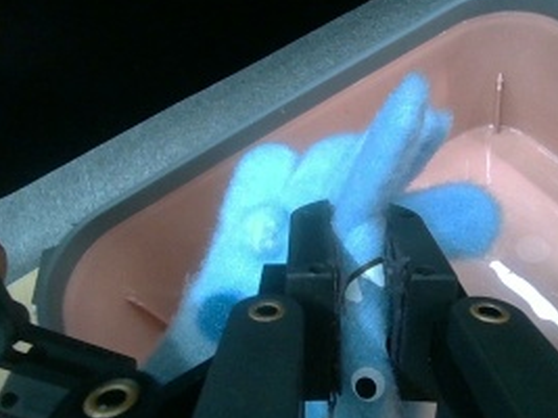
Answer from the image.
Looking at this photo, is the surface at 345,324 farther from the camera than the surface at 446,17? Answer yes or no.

no

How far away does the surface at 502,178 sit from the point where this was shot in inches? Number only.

9.9

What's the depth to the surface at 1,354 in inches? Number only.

3.4

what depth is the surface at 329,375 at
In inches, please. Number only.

3.0

